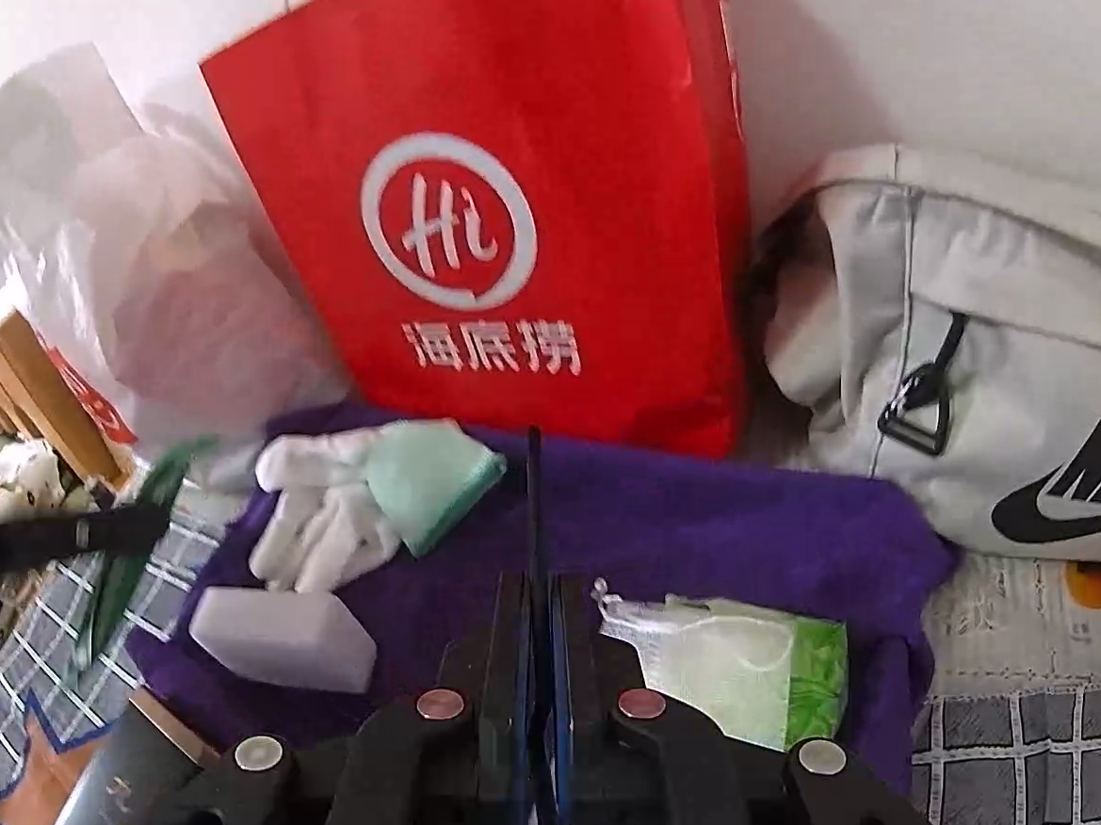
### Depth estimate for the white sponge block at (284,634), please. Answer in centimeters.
I'd estimate 22.4 cm.

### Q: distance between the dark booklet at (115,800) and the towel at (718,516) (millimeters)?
~311 mm

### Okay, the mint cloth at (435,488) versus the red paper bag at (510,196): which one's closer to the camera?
The red paper bag is nearer.

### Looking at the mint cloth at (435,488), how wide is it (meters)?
0.066 m wide.

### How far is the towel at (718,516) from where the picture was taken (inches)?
The towel at (718,516) sits about 10.5 in away.

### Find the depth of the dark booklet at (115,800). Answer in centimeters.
Roughly 16.3 cm.

